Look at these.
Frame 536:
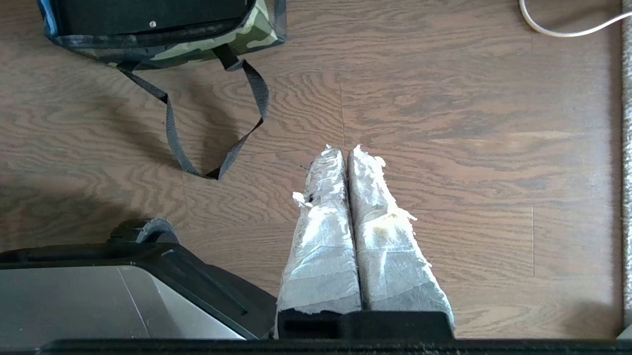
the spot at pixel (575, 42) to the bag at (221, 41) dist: 0.570 metres
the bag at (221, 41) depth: 0.430 metres
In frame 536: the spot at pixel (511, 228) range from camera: 0.559 metres
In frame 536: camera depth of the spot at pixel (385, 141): 0.561 metres
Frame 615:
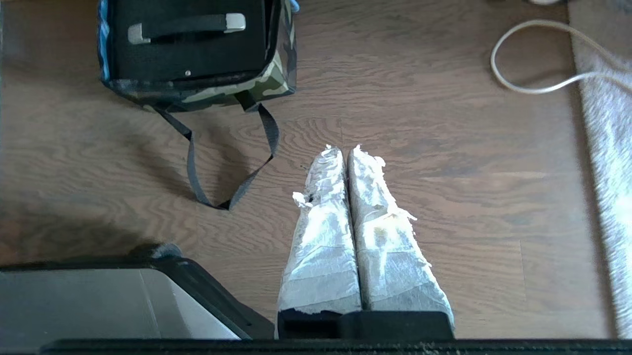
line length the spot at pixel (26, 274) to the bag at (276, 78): 0.433 metres
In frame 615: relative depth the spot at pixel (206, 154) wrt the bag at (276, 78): 0.123 metres
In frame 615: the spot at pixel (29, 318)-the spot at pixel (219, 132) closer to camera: The spot at pixel (29, 318)
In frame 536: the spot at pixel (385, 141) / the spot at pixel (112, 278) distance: 0.442 metres
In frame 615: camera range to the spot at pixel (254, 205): 0.640 metres
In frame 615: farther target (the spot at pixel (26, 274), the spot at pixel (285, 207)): The spot at pixel (285, 207)
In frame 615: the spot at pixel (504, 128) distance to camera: 0.615 metres
